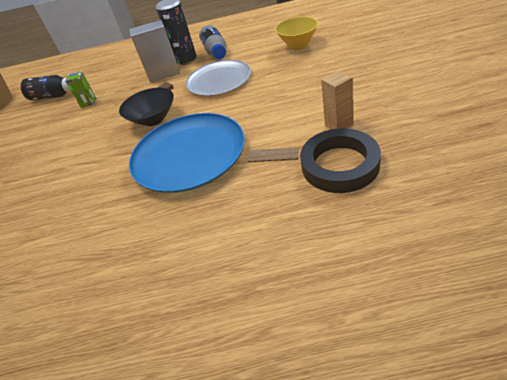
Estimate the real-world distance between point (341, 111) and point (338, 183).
14cm.
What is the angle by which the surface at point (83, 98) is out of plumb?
0°.
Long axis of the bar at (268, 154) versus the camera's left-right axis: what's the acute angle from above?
7°.
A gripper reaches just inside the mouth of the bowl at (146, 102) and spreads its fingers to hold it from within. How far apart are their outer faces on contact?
10cm.
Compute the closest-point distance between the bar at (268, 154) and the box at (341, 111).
6cm.
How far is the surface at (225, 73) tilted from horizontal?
0°.
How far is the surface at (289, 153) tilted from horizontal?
0°.
